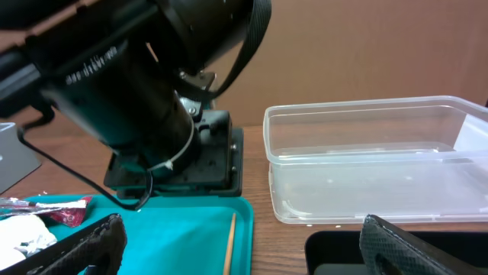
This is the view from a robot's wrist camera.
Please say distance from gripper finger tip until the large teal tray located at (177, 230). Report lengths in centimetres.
28.0 cm.
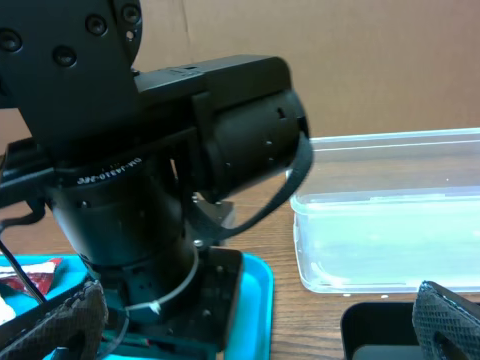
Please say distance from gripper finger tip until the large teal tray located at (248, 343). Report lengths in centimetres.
22.1 cm.
